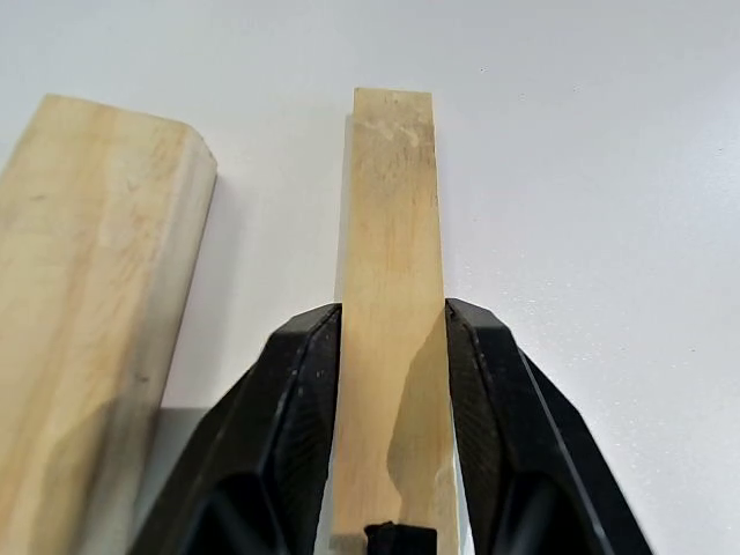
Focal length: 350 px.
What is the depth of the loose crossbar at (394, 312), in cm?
10.8
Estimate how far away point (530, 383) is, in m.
0.07
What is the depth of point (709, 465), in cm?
10.4
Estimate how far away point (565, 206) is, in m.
0.13
